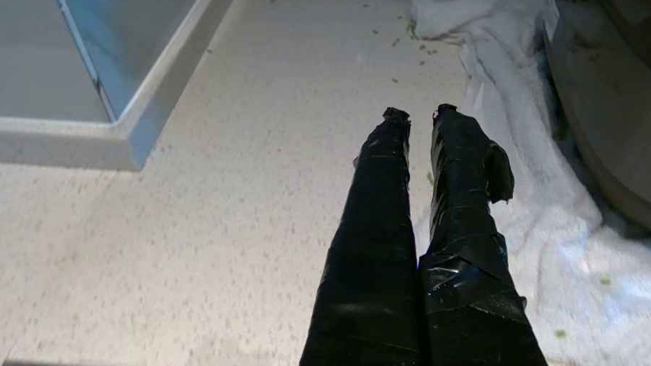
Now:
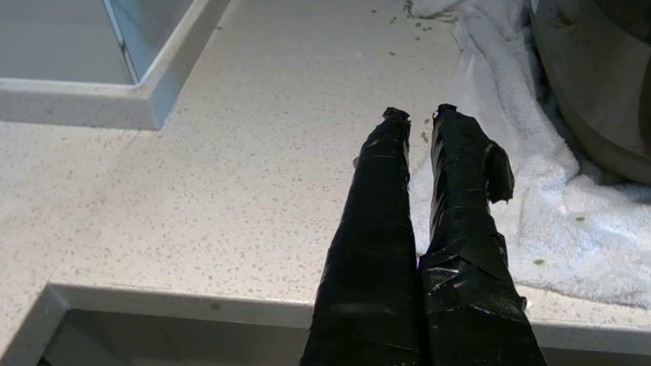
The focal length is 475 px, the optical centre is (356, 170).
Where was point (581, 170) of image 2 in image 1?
[604, 222]
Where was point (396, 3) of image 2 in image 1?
[399, 22]
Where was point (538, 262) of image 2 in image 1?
[559, 334]
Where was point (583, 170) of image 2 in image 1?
[607, 222]
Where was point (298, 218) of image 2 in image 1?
[290, 279]
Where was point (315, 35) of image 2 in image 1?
[312, 59]
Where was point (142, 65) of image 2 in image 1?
[121, 101]
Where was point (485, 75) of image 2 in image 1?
[496, 106]
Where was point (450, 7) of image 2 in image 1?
[457, 28]
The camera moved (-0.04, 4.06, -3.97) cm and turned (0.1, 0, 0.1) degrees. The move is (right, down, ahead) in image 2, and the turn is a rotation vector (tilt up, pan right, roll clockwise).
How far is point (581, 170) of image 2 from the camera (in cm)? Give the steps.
Match in image 1: (604, 222)
Lens distortion: small
Without the rotation = (604, 222) rotated by (-0.1, 0, -0.1) degrees = (604, 222)
Parallax in y = 222 − 170 = 52 px
Pixels from centre = 222 − 170 = 52 px
Depth = (focal length × move down − pixels from centre × move ahead) ÷ parallax = (475 × 4.06 − 52 × (-3.97)) ÷ 52 = (1928.5 − (-206.44)) ÷ 52 = 2134.94 ÷ 52 = 41.1 cm
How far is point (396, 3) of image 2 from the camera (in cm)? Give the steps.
Match in image 1: (399, 22)
Lens distortion: small
Without the rotation = (399, 22) rotated by (-0.1, 0, -0.1) degrees = (399, 23)
Parallax in y = 23 − 3 = 20 px
Pixels from centre = 23 − 170 = -147 px
Depth = (focal length × move down − pixels from centre × move ahead) ÷ parallax = (475 × 4.06 − (-147) × (-3.97)) ÷ 20 = (1928.5 − 583.59) ÷ 20 = 1344.91 ÷ 20 = 67.2 cm
